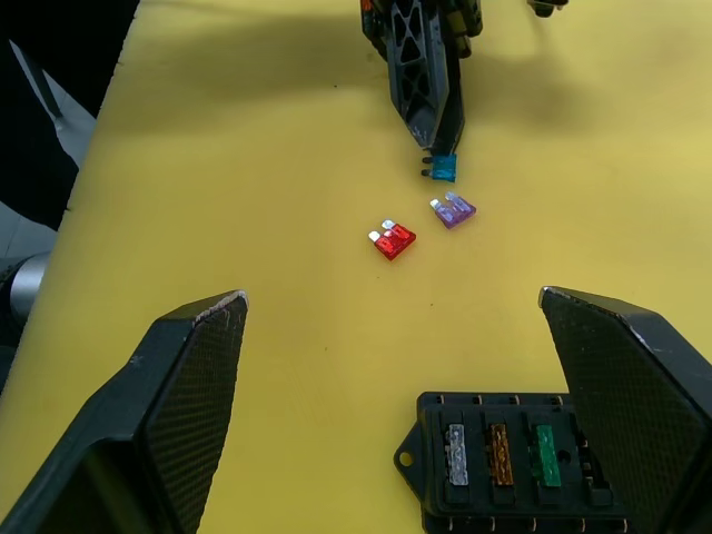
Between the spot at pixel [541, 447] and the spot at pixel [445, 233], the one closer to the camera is the spot at pixel [541, 447].
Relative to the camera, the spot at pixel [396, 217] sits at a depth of 235 millimeters.
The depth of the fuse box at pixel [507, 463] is 151 millimeters.
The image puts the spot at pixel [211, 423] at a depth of 79 millimeters.
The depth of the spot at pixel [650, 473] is 68 millimeters.
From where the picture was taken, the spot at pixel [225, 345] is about 88 millimeters away.
